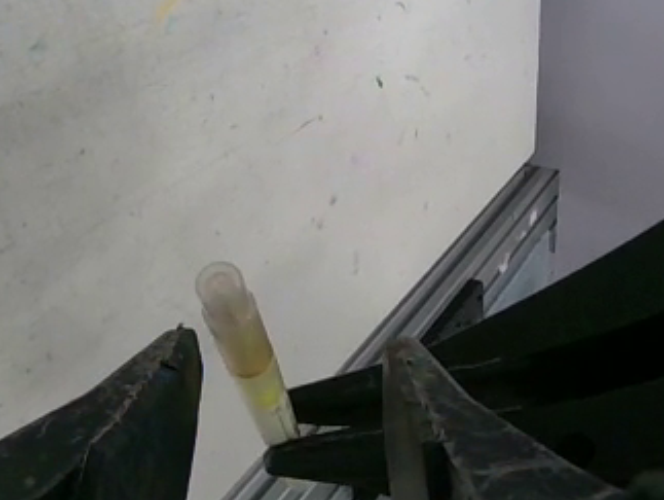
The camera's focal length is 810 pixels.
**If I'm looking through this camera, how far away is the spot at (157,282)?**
32.3cm

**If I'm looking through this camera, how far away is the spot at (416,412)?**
10.3cm

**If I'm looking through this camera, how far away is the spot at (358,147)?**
44.3cm

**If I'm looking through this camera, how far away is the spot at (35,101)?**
25.4cm

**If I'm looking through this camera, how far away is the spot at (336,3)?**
39.4cm

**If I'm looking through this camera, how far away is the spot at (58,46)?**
25.8cm

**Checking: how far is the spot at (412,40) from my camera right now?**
47.2cm

